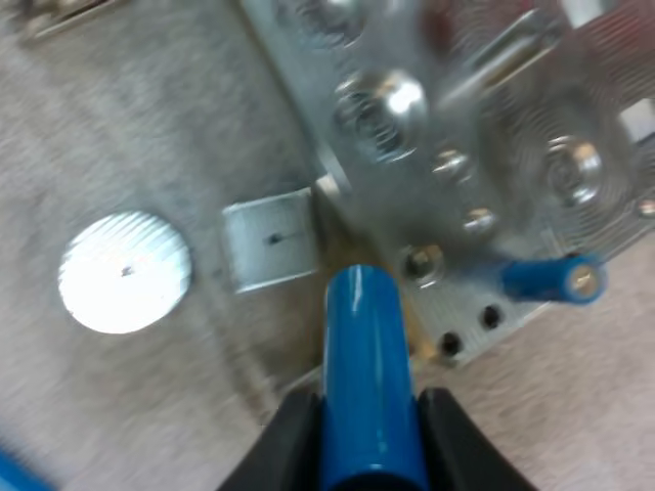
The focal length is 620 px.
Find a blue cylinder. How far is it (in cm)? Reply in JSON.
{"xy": [372, 435], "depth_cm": 9.0}
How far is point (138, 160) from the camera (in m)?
0.298
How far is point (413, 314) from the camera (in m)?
0.268
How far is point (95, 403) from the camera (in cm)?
29.0
